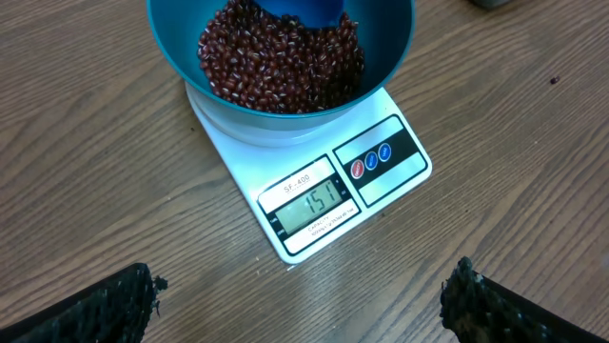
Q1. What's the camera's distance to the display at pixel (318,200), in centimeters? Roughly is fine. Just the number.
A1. 25

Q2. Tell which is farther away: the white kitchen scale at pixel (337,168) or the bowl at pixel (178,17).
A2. white kitchen scale

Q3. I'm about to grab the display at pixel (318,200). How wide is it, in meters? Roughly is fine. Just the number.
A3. 0.02

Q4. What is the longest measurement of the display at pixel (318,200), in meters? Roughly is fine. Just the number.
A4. 0.05

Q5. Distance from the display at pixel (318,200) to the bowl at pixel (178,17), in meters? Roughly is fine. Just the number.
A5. 0.17

